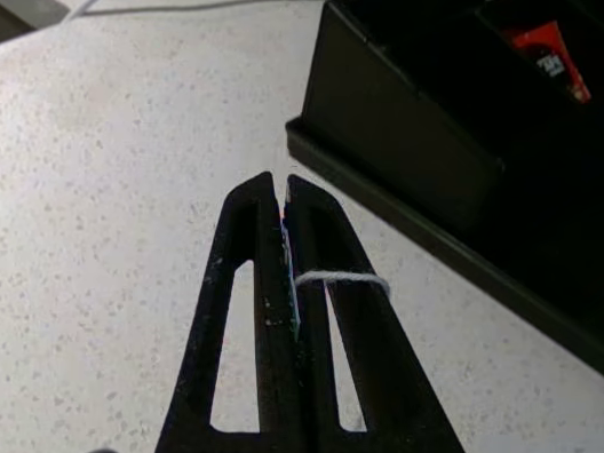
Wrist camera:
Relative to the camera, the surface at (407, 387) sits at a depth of 8.7 cm.
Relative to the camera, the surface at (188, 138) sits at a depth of 42.8 cm.
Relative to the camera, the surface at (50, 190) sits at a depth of 37.8 cm.
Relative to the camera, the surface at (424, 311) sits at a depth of 36.2 cm.
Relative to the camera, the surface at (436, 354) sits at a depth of 34.3 cm.
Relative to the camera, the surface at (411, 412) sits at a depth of 8.4 cm.
